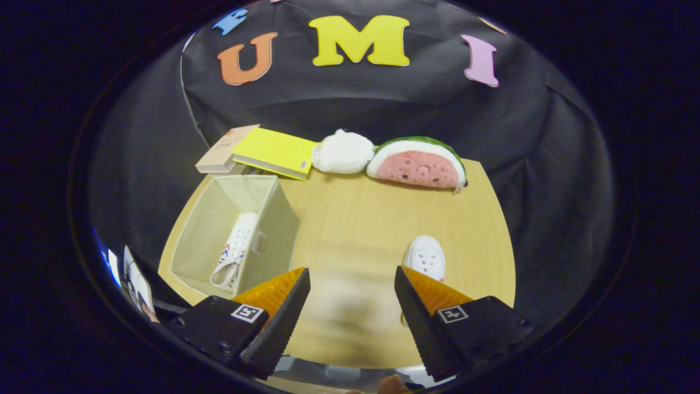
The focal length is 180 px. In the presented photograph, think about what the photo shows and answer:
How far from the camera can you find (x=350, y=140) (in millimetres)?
469

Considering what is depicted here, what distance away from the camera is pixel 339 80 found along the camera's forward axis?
1.527 feet

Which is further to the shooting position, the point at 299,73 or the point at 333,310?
the point at 299,73

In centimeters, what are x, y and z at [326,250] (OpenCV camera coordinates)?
(-6.2, 12.3, 36.6)

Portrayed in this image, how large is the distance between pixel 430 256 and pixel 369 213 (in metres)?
0.190

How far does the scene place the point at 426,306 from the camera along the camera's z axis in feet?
0.261

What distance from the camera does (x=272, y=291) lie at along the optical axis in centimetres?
9.6

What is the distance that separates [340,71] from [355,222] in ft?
1.844

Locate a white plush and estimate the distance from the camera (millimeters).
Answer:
[343, 151], 457 millimeters

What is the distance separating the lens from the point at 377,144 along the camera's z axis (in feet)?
2.253

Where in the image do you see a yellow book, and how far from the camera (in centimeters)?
[276, 152], 49.1 centimeters

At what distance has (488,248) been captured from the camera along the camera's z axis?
0.345 m

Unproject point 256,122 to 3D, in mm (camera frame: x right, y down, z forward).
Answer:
(-433, -392, 608)

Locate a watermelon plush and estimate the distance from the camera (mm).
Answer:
[418,163], 428 mm

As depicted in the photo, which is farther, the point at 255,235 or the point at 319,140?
the point at 319,140

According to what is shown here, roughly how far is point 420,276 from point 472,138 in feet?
2.407

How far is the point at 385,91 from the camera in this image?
0.492 m

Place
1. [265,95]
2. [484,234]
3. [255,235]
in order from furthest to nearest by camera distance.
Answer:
[265,95] > [484,234] > [255,235]

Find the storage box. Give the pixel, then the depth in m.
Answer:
(275, 227), 0.298 m

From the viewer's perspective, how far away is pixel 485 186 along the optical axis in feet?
1.721

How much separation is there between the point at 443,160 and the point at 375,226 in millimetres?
271
